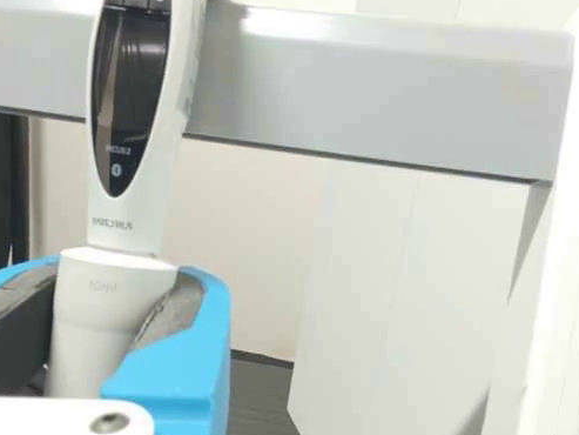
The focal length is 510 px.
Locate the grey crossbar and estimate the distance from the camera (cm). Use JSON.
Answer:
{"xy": [394, 89], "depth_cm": 18.1}

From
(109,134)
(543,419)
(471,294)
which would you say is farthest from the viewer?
(471,294)

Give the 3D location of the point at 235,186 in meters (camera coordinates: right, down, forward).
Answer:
(-0.105, -0.060, 0.989)

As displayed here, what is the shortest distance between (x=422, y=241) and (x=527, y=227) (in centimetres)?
13.3

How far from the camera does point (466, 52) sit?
17.8cm

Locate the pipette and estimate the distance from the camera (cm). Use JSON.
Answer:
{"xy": [130, 95], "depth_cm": 11.1}

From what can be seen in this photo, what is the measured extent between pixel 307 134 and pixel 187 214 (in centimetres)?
85.2

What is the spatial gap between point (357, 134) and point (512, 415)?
10.9cm

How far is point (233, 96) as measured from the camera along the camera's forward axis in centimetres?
18.9

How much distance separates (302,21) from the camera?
184 mm

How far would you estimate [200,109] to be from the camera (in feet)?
0.628

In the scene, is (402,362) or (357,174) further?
(357,174)

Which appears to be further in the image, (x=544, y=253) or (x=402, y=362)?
(x=402, y=362)

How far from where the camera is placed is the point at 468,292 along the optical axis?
0.280 meters

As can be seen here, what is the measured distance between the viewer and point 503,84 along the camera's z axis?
0.576 feet

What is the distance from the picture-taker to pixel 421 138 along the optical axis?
18.0 centimetres

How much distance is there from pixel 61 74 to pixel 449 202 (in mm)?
212

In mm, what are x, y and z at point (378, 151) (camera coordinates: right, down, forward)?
(32, -24, 183)

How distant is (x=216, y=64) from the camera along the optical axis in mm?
189
